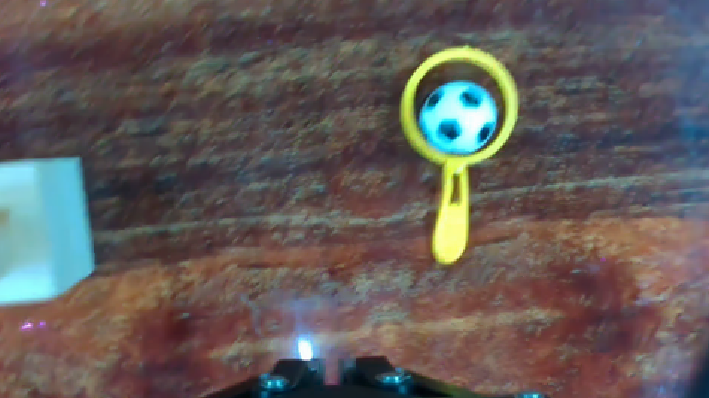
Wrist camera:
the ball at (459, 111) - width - 3.9 centimeters.
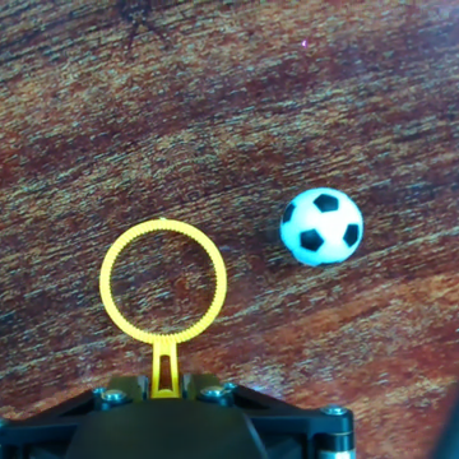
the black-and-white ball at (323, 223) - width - 3.4 centimeters.
